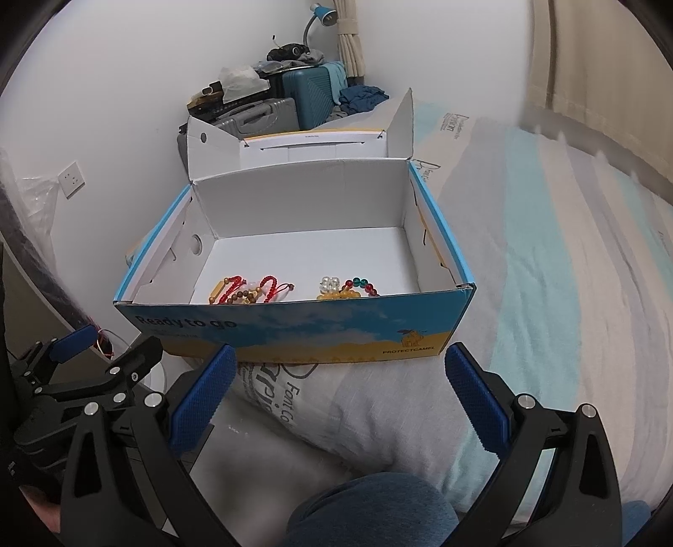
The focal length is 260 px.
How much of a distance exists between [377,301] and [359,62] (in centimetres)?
134.5

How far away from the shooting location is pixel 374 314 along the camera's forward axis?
0.197 meters

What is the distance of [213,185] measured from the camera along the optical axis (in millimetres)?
349

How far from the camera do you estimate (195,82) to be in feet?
2.284

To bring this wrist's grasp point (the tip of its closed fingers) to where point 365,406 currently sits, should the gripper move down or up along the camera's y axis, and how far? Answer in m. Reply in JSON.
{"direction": "down", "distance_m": 0.098}

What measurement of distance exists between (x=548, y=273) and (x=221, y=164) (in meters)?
0.629

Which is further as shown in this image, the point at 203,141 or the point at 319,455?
the point at 319,455

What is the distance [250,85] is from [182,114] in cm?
29.4

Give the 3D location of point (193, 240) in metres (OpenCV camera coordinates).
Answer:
(-0.239, -0.054, 0.359)

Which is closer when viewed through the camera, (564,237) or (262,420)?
(564,237)

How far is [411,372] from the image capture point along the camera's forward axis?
0.255 meters

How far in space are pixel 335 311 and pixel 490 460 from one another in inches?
8.72

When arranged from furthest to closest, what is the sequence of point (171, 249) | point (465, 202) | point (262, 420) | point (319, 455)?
point (262, 420), point (319, 455), point (465, 202), point (171, 249)

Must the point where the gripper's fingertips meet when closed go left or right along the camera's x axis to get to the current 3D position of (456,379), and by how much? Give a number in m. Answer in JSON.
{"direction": "right", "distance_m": 0.047}

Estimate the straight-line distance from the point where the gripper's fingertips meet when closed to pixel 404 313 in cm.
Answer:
8.4

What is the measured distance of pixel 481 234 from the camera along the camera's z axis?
0.397 metres

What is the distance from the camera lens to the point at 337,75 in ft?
3.232

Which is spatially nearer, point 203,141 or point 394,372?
point 394,372

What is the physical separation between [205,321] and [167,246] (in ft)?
0.521

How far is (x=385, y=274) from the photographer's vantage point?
0.349 m

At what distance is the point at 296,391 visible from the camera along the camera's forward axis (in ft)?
0.876

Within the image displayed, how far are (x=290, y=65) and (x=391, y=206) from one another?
0.996m

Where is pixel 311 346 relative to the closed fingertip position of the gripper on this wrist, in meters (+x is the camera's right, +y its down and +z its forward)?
(-0.032, 0.032, 0.108)

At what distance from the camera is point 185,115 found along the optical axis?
0.739m

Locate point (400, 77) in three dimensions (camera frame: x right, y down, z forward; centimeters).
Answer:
(29.1, -101.2, 102.7)

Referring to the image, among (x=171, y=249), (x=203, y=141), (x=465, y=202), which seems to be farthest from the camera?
(x=465, y=202)

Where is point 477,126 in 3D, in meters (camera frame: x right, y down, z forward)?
(0.558, -0.617, 0.849)
